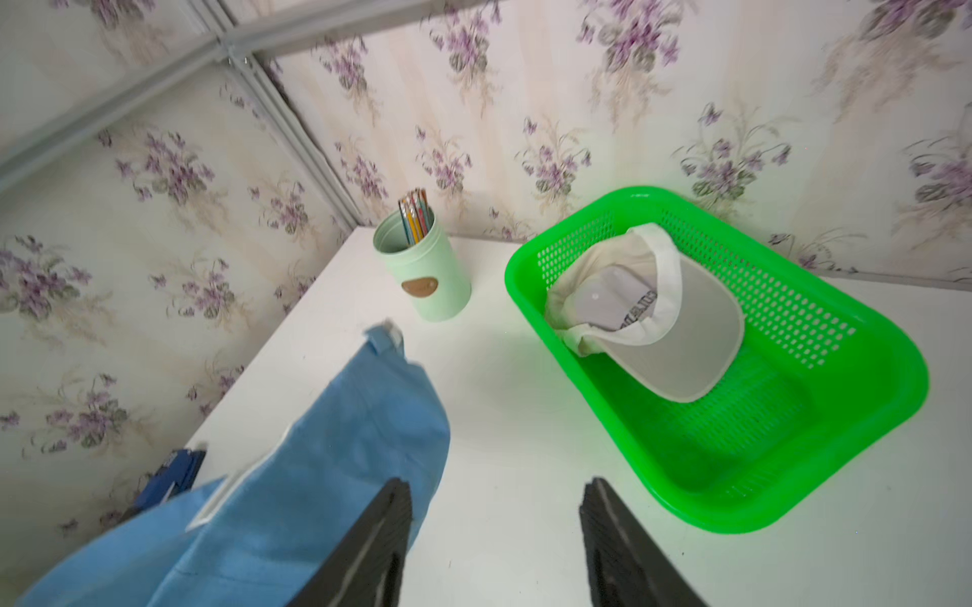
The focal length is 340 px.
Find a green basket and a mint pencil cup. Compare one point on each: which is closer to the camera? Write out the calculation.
Green basket: at (825, 380), depth ≈ 36.1 cm
Mint pencil cup: at (427, 270), depth ≈ 50.6 cm
Depths: 36.1 < 50.6
Closer to the camera: green basket
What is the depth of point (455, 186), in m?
0.66
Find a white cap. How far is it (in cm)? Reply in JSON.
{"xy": [636, 304], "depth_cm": 46.5}
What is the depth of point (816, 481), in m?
0.26
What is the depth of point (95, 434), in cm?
53.1
